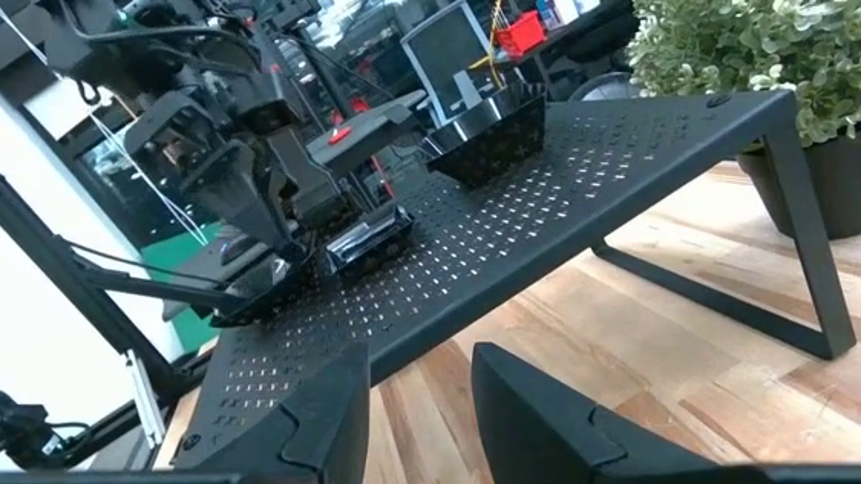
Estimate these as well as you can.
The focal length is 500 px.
Please say whether the dark tray leg lies to the right of the robot's hand.
Answer:
Yes
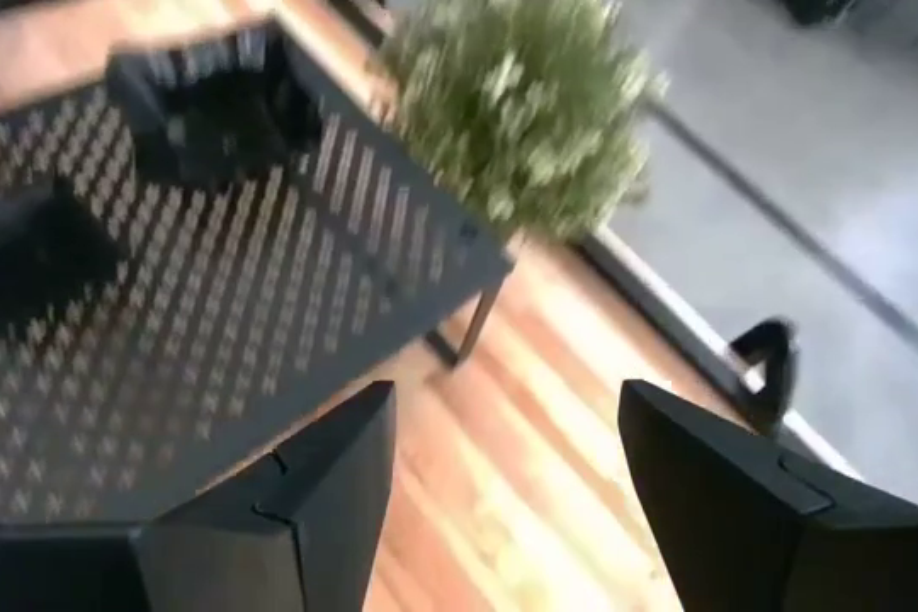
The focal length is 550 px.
Please say whether the potted plant at (527,92) lies to the right of the robot's hand.
Answer:
Yes
